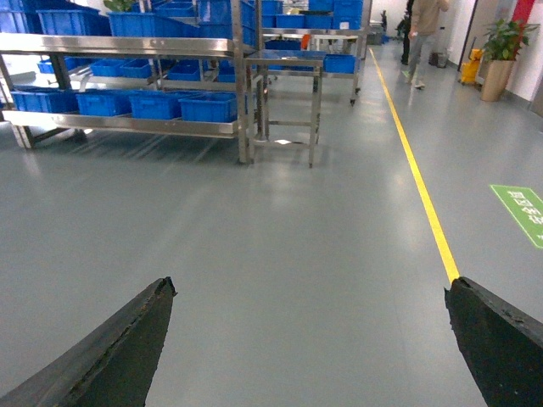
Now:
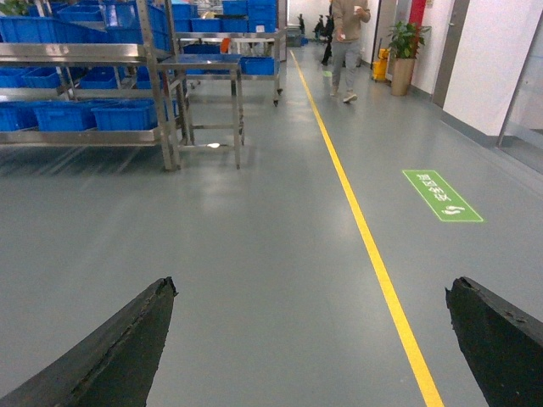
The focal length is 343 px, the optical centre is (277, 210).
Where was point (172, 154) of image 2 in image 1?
[247, 148]
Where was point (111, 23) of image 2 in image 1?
[204, 18]
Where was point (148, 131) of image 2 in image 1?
[228, 123]
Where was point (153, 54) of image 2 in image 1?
[240, 49]
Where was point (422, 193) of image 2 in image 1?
[514, 213]
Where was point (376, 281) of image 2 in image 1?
hidden
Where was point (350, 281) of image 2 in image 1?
[425, 299]
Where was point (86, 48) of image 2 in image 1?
[181, 42]
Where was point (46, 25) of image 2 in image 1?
[148, 21]
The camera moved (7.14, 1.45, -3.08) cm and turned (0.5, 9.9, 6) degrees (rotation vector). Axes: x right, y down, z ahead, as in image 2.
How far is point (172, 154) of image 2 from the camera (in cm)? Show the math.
Same point in image 1: (247, 148)
Lens distortion: small
Without the rotation = (247, 148) rotated by (-0.5, -9.9, -6) degrees = (179, 156)
Disparity in x = 179 - 172 = 7 px, too small to triangulate
Depth ≈ 264.1 cm
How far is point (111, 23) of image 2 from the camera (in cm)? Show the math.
Same point in image 1: (204, 18)
Lens distortion: small
Without the rotation = (204, 18) rotated by (-0.5, -9.9, -6) degrees = (118, 23)
Disparity in x = 118 - 111 = 7 px, too small to triangulate
Depth ≈ 241.8 cm
